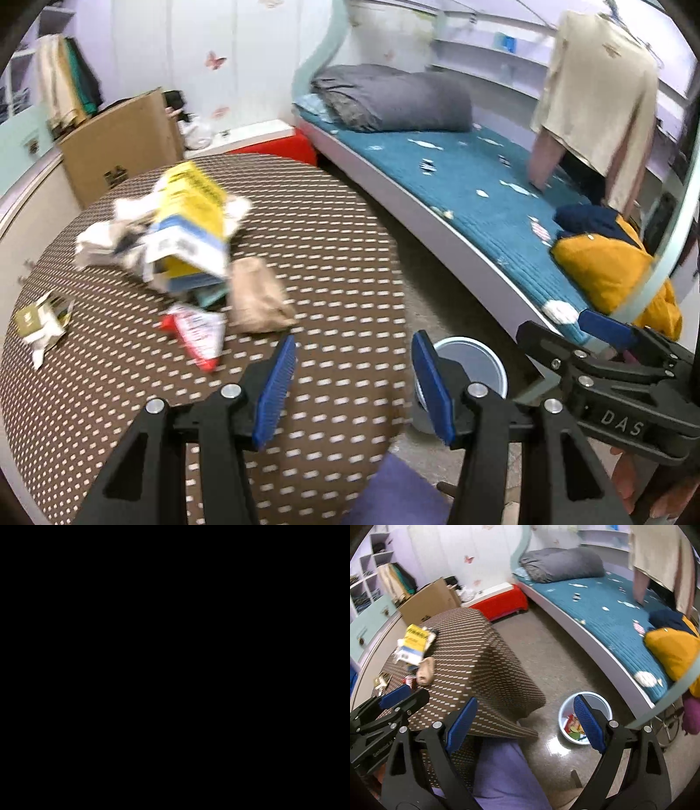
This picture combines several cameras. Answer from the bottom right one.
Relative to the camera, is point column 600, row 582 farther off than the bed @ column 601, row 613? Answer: yep
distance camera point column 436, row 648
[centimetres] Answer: 27.3 centimetres
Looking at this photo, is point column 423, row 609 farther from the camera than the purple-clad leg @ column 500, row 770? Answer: yep
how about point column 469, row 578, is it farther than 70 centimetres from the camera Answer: yep
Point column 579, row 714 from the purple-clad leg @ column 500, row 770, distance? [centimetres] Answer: 30.6 centimetres
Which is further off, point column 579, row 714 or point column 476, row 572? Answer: point column 476, row 572
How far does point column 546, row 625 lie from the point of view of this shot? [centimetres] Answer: 139.6 centimetres
